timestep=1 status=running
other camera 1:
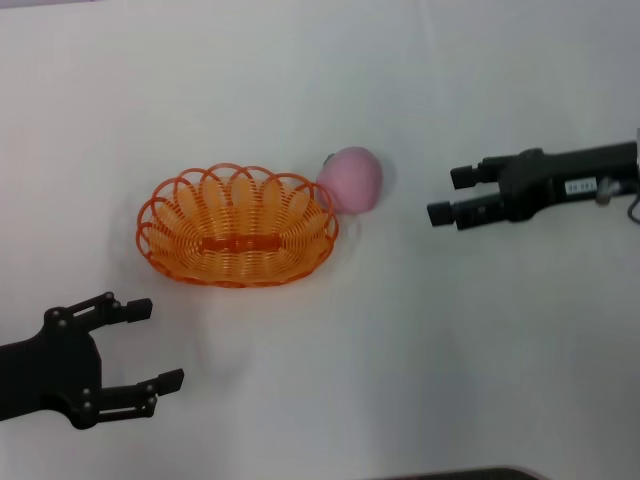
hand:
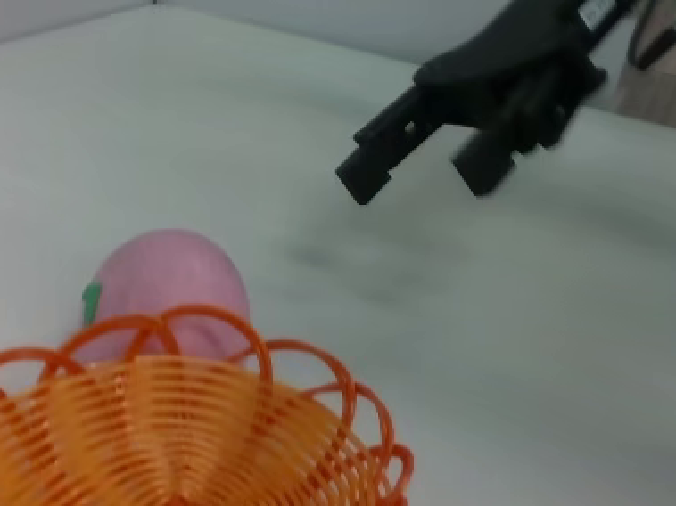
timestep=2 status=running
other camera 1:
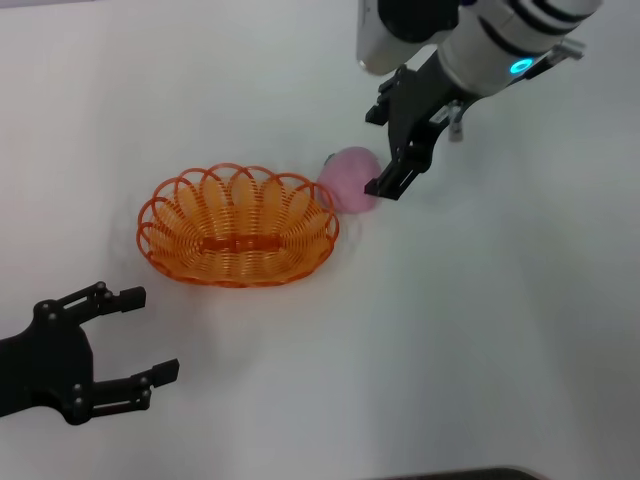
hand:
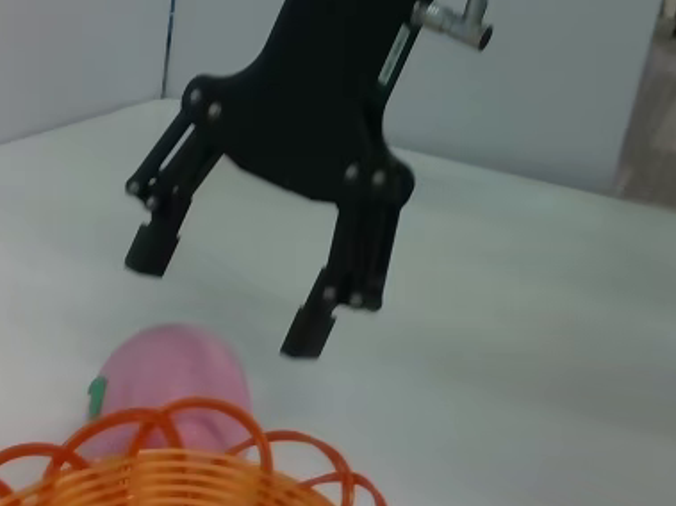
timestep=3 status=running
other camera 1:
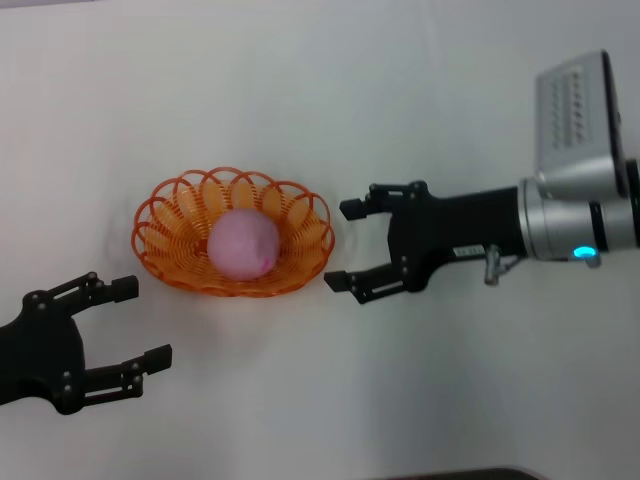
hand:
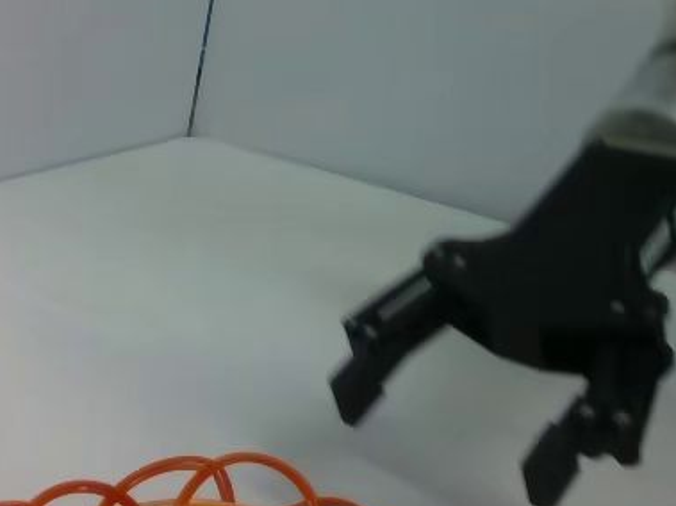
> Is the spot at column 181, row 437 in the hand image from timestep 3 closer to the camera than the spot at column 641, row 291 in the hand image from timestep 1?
yes
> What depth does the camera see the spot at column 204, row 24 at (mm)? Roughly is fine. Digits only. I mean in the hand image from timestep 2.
871
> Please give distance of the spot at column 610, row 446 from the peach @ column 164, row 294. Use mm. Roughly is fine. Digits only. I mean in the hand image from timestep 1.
169
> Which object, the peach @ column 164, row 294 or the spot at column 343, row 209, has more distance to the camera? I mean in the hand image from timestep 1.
spot at column 343, row 209
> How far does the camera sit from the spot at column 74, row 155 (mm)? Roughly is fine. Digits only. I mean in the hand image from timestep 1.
554
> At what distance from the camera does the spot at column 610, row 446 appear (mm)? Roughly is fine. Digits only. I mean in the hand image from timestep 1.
395
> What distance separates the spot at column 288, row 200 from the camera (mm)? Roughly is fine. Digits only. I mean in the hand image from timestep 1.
552
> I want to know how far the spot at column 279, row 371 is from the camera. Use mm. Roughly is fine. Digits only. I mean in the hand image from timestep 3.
518
